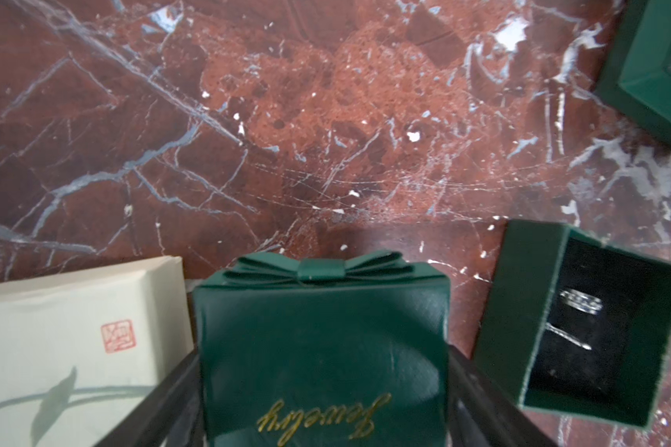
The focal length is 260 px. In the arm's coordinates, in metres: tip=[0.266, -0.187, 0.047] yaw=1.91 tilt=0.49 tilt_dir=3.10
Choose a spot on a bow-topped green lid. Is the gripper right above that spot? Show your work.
Bow-topped green lid: pixel (322, 323)
Spot straight below the gripper: (330, 360)
Error right in the image ≈ -0.006 m
Error up in the image ≈ 0.020 m
Image right, in the arm's axes = (cos(yaw), sin(yaw)) = (cos(1.91), sin(1.91)) = (-0.333, 0.943)
Image up, in the arm's axes = (-sin(yaw), cos(yaw)) = (-0.943, -0.333)
Move = error right × image right + error up × image up = -0.006 × (-0.333, 0.943) + 0.020 × (-0.943, -0.333) = (-0.017, -0.012) m
Target = tip + move = (0.266, -0.187) + (-0.017, -0.012) = (0.249, -0.199) m
Distance to move = √((-0.017)² + (-0.012)²) = 0.021 m
Lined up (within 0.02 m)? 0.021 ≥ 0.02, so no
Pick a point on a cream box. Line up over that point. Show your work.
Cream box: pixel (59, 336)
Spot straight below the gripper: (330, 360)
Error right in the image ≈ -0.084 m
Error up in the image ≈ 0.017 m
Image right, in the arm's axes = (cos(yaw), sin(yaw)) = (cos(1.91), sin(1.91)) = (-0.333, 0.943)
Image up, in the arm's axes = (-sin(yaw), cos(yaw)) = (-0.943, -0.333)
Move = error right × image right + error up × image up = -0.084 × (-0.333, 0.943) + 0.017 × (-0.943, -0.333) = (0.012, -0.085) m
Target = tip + move = (0.266, -0.187) + (0.012, -0.085) = (0.278, -0.272) m
Distance to move = √(0.012² + (-0.085)²) = 0.086 m
Lined up already (within 0.02 m)? 0.086 ≥ 0.02, so no
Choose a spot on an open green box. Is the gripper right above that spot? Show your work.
Open green box: pixel (521, 303)
Spot straight below the gripper: (330, 360)
Error right in the image ≈ 0.101 m
Error up in the image ≈ 0.007 m
Image right, in the arm's axes = (cos(yaw), sin(yaw)) = (cos(1.91), sin(1.91)) = (-0.333, 0.943)
Image up, in the arm's axes = (-sin(yaw), cos(yaw)) = (-0.943, -0.333)
Move = error right × image right + error up × image up = 0.101 × (-0.333, 0.943) + 0.007 × (-0.943, -0.333) = (-0.040, 0.093) m
Target = tip + move = (0.266, -0.187) + (-0.040, 0.093) = (0.226, -0.094) m
Distance to move = √((-0.040)² + 0.093²) = 0.101 m
Lined up (within 0.02 m)? 0.101 ≥ 0.02, so no
